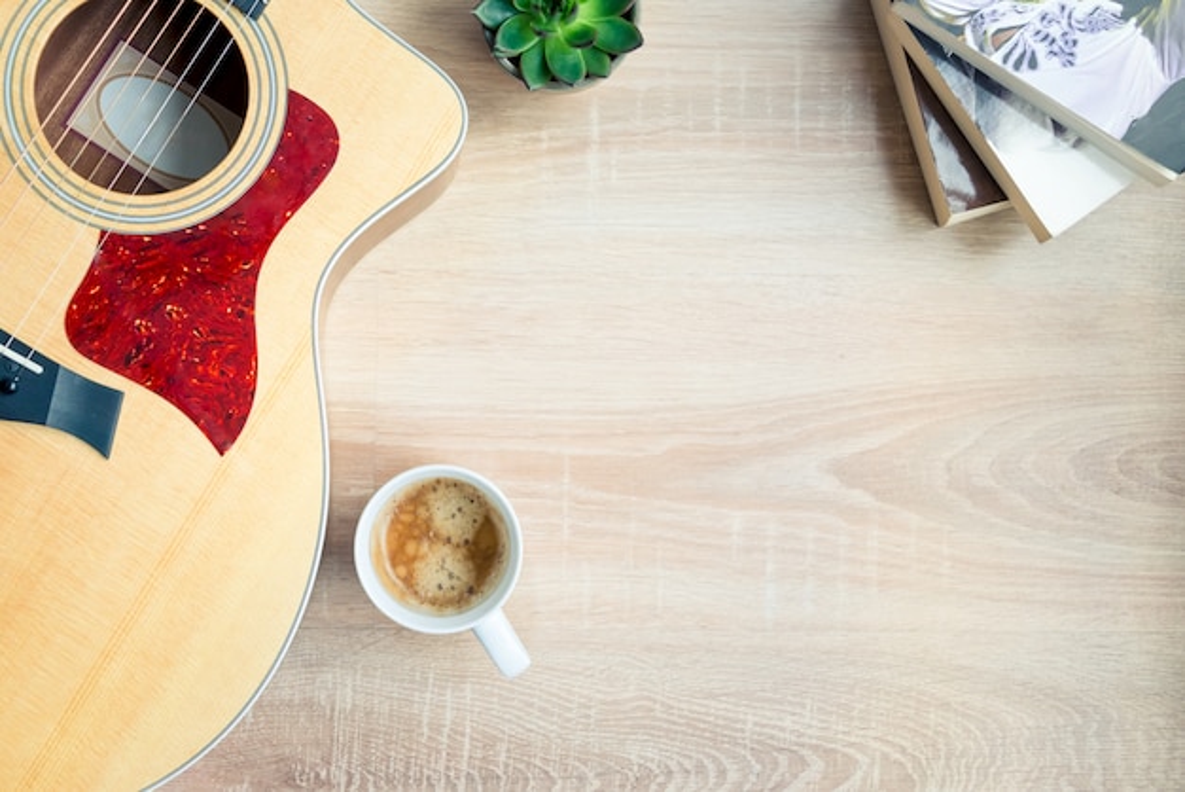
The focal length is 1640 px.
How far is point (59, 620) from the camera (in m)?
0.744
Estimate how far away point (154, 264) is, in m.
0.757
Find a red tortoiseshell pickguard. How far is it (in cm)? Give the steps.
Pixel: (199, 288)
Edges: (139, 383), (320, 110)
Span in pixels = sqrt((320 - 139)^2 + (383 - 110)^2) = 328 px
True span: about 15.2 cm
Depth = focal length * true span / span in pixels = 1640 * 15.2 / 328 = 76.0 cm
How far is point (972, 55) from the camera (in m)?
0.820
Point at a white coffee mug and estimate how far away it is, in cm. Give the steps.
Pixel: (477, 611)
Edges: (381, 487), (525, 669)
Span in pixels = sqrt((525 - 381)^2 + (669 - 487)^2) = 232 px
True span: about 11.4 cm
Depth = focal length * true span / span in pixels = 1640 * 11.4 / 232 = 80.6 cm
